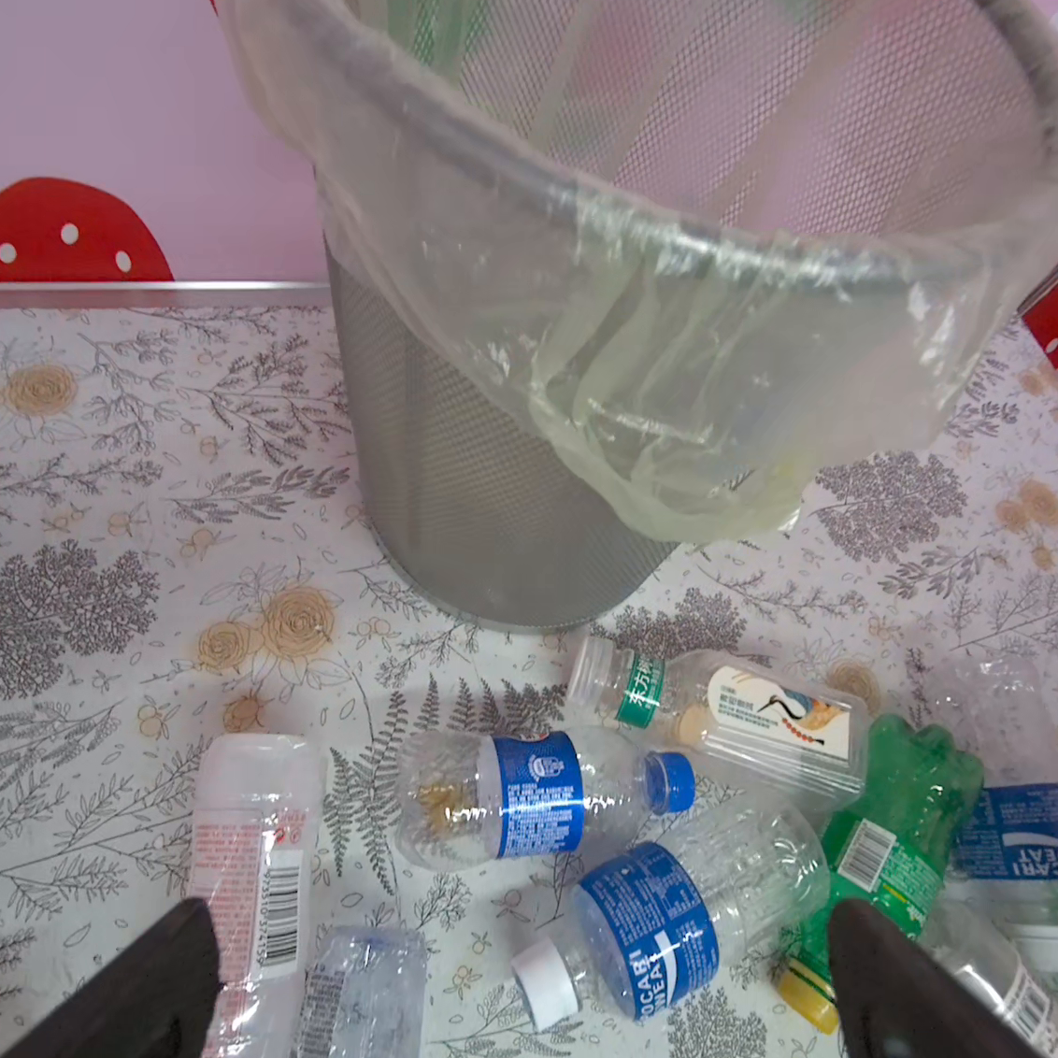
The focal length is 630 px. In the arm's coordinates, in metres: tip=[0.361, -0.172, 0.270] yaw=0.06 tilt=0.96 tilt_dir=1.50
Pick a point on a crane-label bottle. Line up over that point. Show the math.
Crane-label bottle: at (763, 718)
Going straight down, the gripper lands at: (428, 935)
Error right in the image ≈ 0.169 m
Error up in the image ≈ 0.094 m
Image right, in the arm's axes = (cos(yaw), sin(yaw)) = (cos(0.06), sin(0.06)) = (0.998, 0.060)
Image up, in the arm's axes = (-sin(yaw), cos(yaw)) = (-0.060, 0.998)
Move = error right · image right + error up · image up = 0.169 · (0.998, 0.060) + 0.094 · (-0.060, 0.998) = (0.163, 0.104) m
Target = tip + move = (0.361, -0.172) + (0.163, 0.104) = (0.524, -0.068) m
Length of the move = √(0.163² + 0.104²) = 0.193 m
Already lined up (within 0.02 m)? 0.193 ≥ 0.02, so no
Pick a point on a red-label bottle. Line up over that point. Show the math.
Red-label bottle: at (249, 861)
Going straight down, the gripper lands at: (428, 935)
Error right in the image ≈ -0.081 m
Error up in the image ≈ 0.027 m
Image right, in the arm's axes = (cos(yaw), sin(yaw)) = (cos(0.06), sin(0.06)) = (0.998, 0.060)
Image up, in the arm's axes = (-sin(yaw), cos(yaw)) = (-0.060, 0.998)
Move = error right · image right + error up · image up = -0.081 · (0.998, 0.060) + 0.027 · (-0.060, 0.998) = (-0.082, 0.022) m
Target = tip + move = (0.361, -0.172) + (-0.082, 0.022) = (0.279, -0.150) m
Length of the move = √((-0.082)² + 0.022²) = 0.085 m
Already lined up (within 0.02 m)? 0.085 ≥ 0.02, so no
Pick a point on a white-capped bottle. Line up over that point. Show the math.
White-capped bottle: at (649, 923)
Going straight down, the gripper lands at: (428, 935)
Error right in the image ≈ 0.095 m
Error up in the image ≈ 0.003 m
Image right, in the arm's axes = (cos(yaw), sin(yaw)) = (cos(0.06), sin(0.06)) = (0.998, 0.060)
Image up, in the arm's axes = (-sin(yaw), cos(yaw)) = (-0.060, 0.998)
Move = error right · image right + error up · image up = 0.095 · (0.998, 0.060) + 0.003 · (-0.060, 0.998) = (0.095, 0.009) m
Target = tip + move = (0.361, -0.172) + (0.095, 0.009) = (0.456, -0.163) m
Length of the move = √(0.095² + 0.009²) = 0.095 m
Already lined up (within 0.02 m)? 0.095 ≥ 0.02, so no
